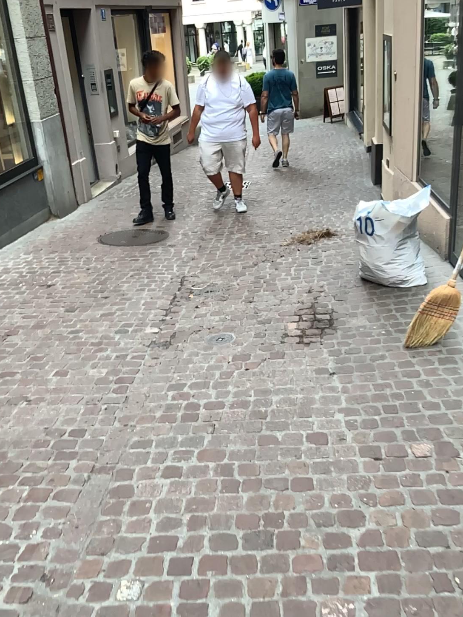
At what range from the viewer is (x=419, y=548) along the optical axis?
223 centimetres

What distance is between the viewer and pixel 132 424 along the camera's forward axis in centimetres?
321

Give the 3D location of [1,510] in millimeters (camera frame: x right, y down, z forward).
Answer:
(-880, 775, 2629)

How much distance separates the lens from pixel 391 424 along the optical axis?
2986 millimetres

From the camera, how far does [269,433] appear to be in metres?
3.01

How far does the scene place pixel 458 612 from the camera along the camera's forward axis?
1.96 metres

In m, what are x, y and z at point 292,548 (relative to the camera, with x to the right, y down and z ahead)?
(0.20, 0.81, 2.28)

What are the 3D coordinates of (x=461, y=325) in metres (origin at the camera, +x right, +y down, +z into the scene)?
(1.33, 0.10, 3.91)

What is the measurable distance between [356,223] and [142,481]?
101 inches

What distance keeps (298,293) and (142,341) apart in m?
1.19

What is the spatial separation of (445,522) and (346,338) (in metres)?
1.72

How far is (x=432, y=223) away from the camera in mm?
4593

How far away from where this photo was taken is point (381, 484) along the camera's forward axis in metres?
2.57

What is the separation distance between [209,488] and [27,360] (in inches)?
71.3

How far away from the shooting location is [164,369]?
12.4ft

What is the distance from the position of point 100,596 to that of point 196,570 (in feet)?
1.02

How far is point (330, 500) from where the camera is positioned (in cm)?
251
